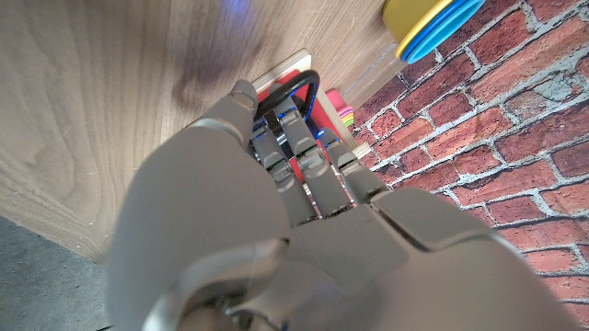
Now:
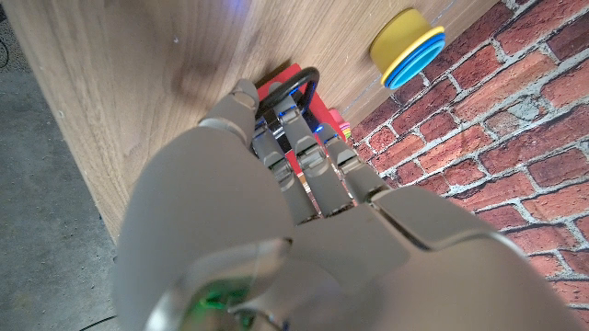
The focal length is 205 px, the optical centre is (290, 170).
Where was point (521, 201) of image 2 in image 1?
[540, 192]
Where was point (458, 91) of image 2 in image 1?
[477, 67]
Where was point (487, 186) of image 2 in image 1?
[502, 175]
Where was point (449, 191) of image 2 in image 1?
[458, 180]
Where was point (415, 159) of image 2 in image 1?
[422, 145]
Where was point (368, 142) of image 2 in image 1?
[370, 126]
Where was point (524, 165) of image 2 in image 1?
[547, 152]
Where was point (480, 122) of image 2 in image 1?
[500, 104]
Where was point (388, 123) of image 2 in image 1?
[393, 106]
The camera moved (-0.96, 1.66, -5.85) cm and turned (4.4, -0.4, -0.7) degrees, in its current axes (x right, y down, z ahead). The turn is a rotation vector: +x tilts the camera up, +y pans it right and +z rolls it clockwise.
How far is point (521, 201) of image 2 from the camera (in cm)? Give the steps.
In image 1: (540, 192)
Lens distortion: small
Corrected for the turn = (540, 192) rotated by (-4.4, 0.4, 0.7) degrees = (546, 211)
Shift in x = 546 - 521 = 25 px
Pixels from centre = 546 - 290 = 256 px
Depth = (focal length × move right - pixels from centre × move ahead) / shift = (205 × (-0.96) - 256 × (-5.85)) / 25 = (-196.8 - (-1497.6)) / 25 = 1300.8 / 25 = 52.0 cm
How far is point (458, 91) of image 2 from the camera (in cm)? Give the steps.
In image 1: (477, 67)
Lens distortion: small, but non-square pixels can throw off triangulation
Depth ≈ 54.6 cm
